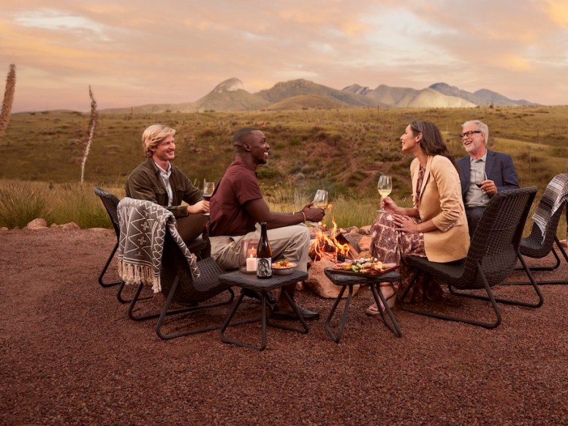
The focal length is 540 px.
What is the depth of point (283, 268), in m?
4.562
